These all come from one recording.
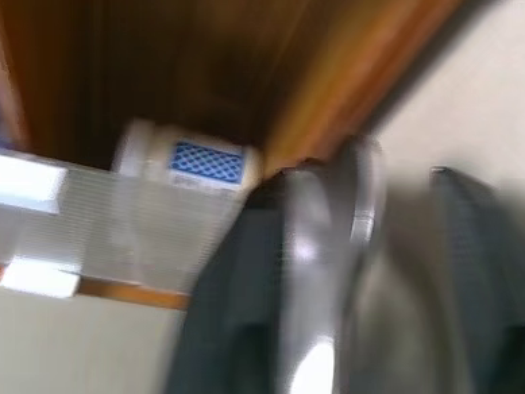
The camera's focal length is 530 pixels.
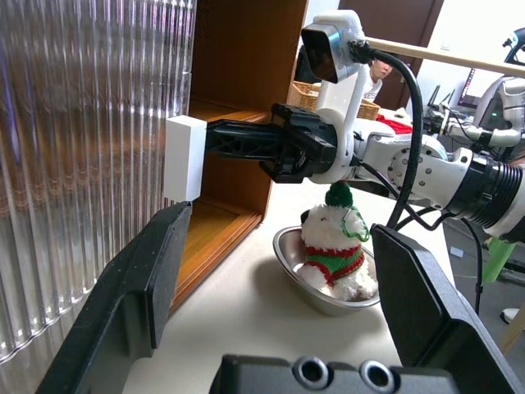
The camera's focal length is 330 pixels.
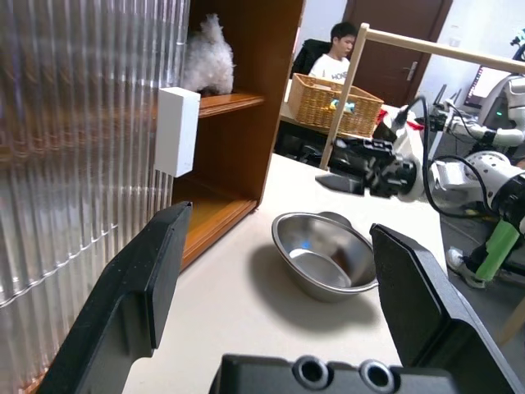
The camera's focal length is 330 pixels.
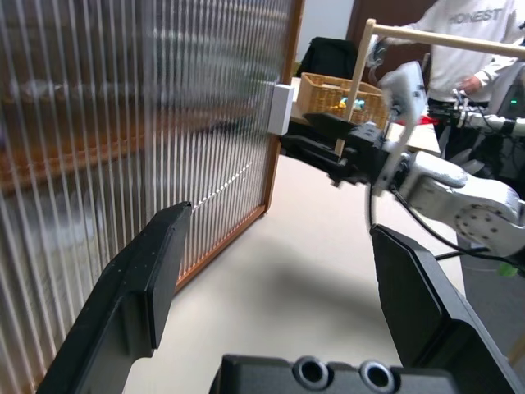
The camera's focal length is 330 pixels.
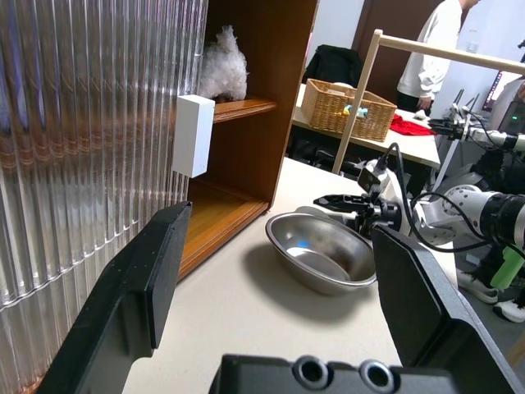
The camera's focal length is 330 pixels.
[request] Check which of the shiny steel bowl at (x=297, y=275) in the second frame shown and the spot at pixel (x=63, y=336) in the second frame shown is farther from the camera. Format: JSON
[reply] {"answer": "shiny steel bowl at (x=297, y=275) in the second frame shown"}
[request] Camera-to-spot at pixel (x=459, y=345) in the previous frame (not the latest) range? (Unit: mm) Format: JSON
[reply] {"answer_mm": 70}
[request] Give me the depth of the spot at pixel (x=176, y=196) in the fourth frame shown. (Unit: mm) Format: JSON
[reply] {"answer_mm": 253}
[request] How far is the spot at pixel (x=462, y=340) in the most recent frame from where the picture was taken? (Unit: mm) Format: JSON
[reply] {"answer_mm": 68}
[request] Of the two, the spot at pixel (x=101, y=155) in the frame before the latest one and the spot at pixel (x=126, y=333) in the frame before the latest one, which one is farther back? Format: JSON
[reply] {"answer": "spot at pixel (x=101, y=155) in the frame before the latest one"}
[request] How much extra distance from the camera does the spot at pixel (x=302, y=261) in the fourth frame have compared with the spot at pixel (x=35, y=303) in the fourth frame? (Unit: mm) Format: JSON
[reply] {"answer_mm": 215}
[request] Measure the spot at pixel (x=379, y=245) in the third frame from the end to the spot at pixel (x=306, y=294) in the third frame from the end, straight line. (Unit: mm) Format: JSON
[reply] {"answer_mm": 262}
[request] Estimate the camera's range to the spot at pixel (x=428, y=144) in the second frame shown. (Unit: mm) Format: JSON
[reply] {"answer_mm": 281}
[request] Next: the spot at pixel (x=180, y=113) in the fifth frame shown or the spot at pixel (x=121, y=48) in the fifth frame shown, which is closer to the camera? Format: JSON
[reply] {"answer": "spot at pixel (x=121, y=48) in the fifth frame shown"}
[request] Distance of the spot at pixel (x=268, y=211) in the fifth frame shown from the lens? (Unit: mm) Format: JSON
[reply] {"answer_mm": 504}
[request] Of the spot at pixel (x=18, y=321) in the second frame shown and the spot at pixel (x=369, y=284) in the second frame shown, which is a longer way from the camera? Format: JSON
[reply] {"answer": "spot at pixel (x=369, y=284) in the second frame shown"}
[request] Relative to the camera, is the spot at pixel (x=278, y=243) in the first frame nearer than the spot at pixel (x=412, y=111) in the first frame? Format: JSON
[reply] {"answer": true}
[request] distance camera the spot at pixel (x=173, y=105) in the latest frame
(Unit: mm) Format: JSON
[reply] {"answer_mm": 217}
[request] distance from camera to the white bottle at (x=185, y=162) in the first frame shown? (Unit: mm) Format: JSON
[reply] {"answer_mm": 393}
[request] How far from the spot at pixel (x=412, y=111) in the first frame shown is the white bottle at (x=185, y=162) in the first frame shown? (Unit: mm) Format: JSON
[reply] {"answer_mm": 206}
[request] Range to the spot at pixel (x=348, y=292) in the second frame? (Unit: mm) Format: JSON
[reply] {"answer_mm": 351}
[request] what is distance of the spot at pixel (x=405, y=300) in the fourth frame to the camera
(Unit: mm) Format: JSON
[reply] {"answer_mm": 86}
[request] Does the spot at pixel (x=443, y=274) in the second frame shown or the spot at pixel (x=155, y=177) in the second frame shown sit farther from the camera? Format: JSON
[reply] {"answer": "spot at pixel (x=155, y=177) in the second frame shown"}
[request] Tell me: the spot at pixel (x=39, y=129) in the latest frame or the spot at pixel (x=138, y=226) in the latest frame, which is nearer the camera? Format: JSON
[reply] {"answer": "spot at pixel (x=39, y=129) in the latest frame"}
